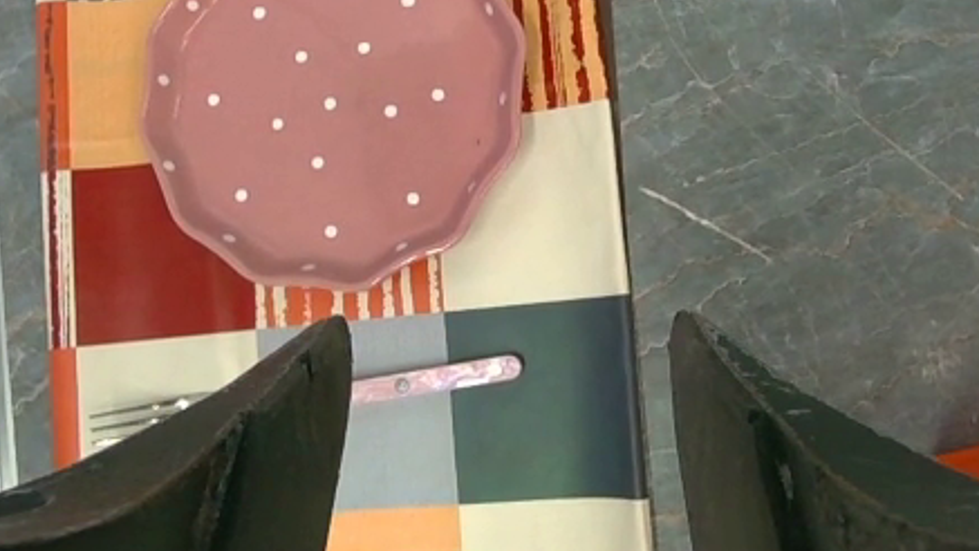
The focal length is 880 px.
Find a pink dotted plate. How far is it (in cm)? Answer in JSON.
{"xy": [339, 43], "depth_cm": 43.8}
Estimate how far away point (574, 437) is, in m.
0.412
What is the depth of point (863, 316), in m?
0.398
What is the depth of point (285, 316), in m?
0.440
